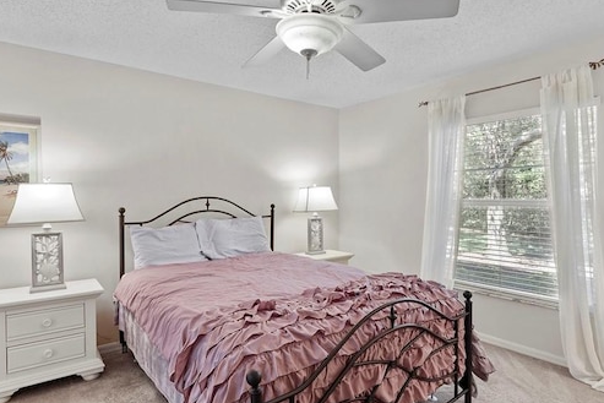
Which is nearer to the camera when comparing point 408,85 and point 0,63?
point 0,63

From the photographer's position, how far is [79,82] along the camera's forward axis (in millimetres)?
3132

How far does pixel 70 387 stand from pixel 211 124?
102 inches

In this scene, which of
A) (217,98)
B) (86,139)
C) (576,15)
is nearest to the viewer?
(576,15)

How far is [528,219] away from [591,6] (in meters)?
1.66

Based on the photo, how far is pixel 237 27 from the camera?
2.63 meters

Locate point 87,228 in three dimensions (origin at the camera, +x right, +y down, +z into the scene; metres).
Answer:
(-1.86, 0.23, 3.18)

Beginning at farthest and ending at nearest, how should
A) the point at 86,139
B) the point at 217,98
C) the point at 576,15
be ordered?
the point at 217,98
the point at 86,139
the point at 576,15

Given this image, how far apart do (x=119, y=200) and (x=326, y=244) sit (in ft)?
8.73

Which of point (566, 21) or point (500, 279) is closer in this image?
point (566, 21)

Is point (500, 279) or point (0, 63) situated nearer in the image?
point (0, 63)

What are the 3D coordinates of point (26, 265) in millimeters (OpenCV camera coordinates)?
(-2193, 506, 2917)

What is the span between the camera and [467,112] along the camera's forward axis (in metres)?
3.66

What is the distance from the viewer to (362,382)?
172 cm

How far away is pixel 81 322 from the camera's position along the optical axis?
107 inches

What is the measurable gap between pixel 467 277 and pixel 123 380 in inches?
125

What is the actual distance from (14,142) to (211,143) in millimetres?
1672

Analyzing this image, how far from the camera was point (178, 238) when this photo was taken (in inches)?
129

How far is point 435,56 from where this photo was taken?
3.22 m

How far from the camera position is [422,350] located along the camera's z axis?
6.74 feet

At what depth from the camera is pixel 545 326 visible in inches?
123

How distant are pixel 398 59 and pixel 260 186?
2.01 meters

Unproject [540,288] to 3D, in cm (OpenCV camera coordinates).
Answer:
(202, 74, 318)
